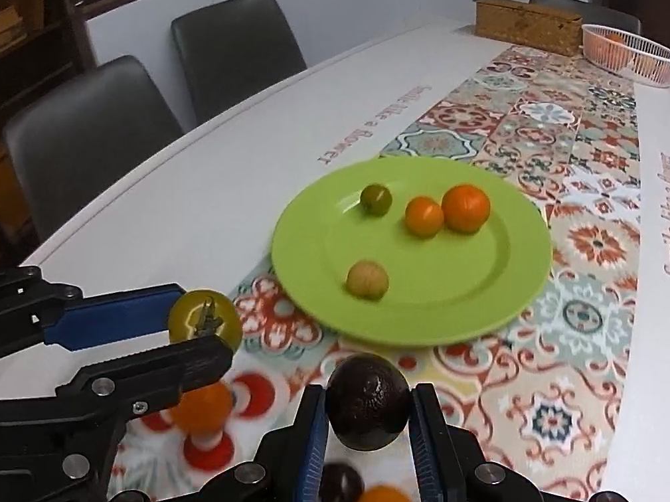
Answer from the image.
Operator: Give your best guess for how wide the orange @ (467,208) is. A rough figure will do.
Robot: approximately 0.04m
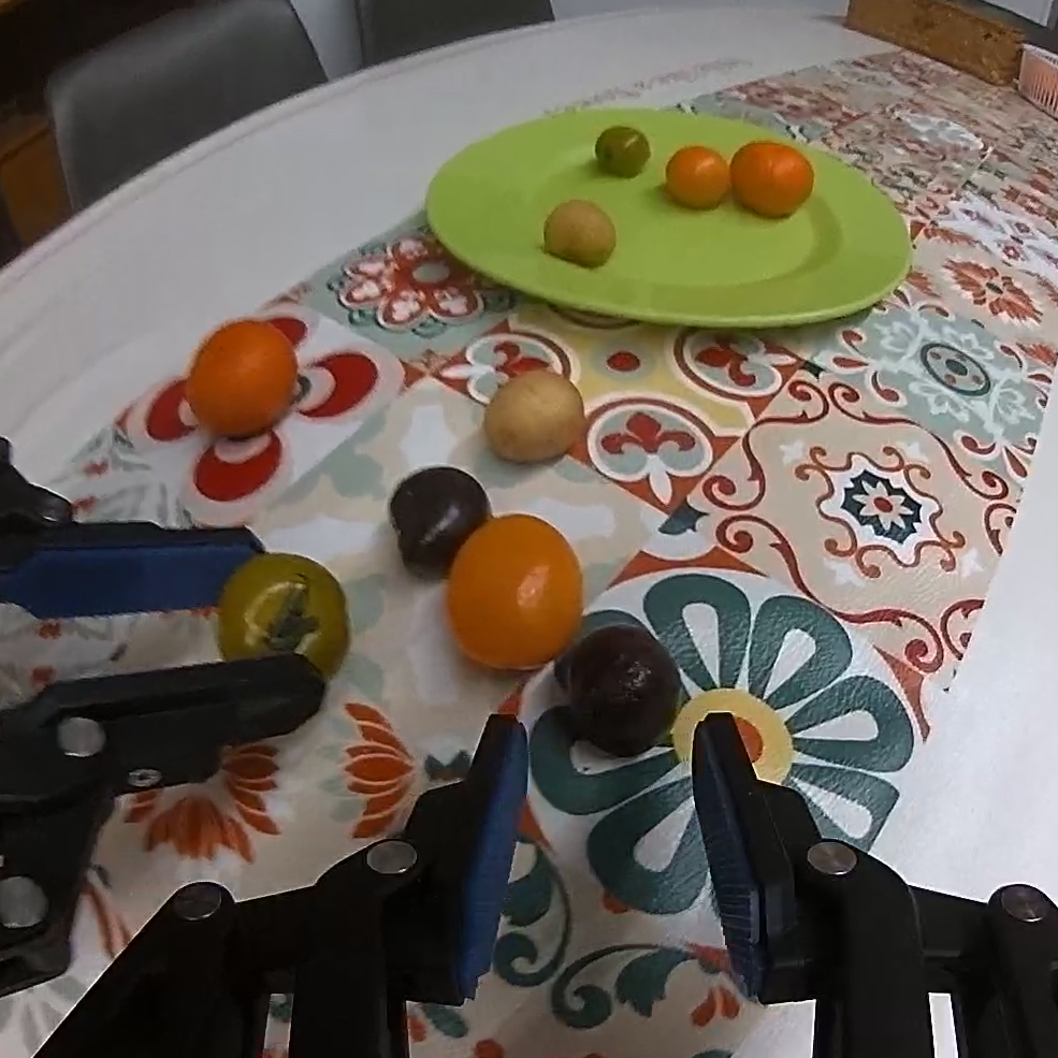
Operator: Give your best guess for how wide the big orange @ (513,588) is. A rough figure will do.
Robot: approximately 0.03m
